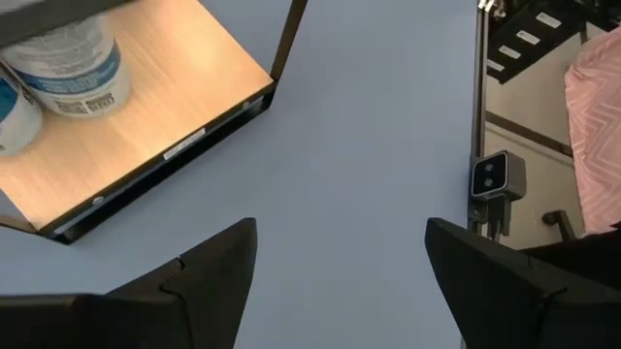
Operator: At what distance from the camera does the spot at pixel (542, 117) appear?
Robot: 59.9in.
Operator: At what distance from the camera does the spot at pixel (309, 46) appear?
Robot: 14.2in.
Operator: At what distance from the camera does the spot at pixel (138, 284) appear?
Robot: 2.4in.
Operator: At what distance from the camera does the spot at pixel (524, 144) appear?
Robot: 55.6in.
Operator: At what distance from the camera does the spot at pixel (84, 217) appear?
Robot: 9.0in.
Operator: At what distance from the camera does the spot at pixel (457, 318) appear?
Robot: 3.5in.
